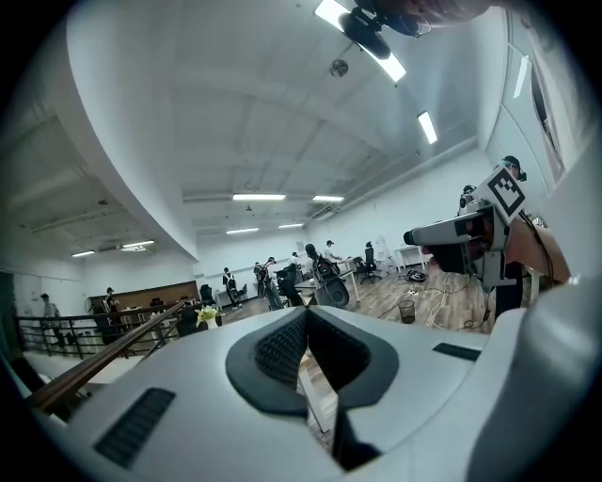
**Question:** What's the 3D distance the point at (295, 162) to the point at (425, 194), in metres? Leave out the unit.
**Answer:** 4.19

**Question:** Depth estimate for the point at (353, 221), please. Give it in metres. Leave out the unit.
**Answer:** 5.90

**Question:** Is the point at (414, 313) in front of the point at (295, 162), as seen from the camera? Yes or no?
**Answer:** Yes

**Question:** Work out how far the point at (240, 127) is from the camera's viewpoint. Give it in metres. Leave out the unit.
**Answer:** 2.12

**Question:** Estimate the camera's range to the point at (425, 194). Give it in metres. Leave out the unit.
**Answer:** 3.63

